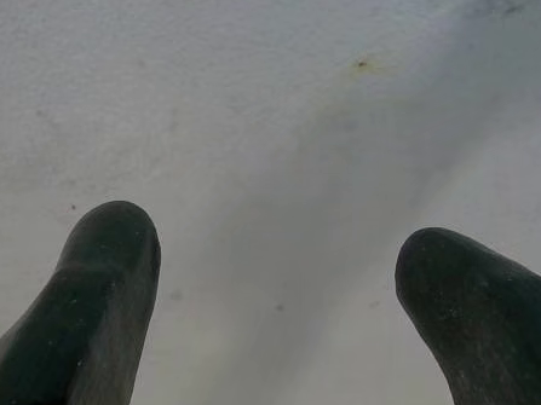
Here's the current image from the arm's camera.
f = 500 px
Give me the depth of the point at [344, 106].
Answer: Approximately 29.7cm
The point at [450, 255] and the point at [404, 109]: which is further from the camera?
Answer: The point at [404, 109]
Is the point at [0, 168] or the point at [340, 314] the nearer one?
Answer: The point at [0, 168]
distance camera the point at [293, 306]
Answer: Approximately 43.2cm
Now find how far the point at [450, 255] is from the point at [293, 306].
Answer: Approximately 35.4cm
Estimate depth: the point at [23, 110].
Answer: Approximately 28.9cm
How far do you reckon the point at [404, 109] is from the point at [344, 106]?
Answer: Approximately 3.7cm
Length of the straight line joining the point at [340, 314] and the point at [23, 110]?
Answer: Approximately 30.8cm
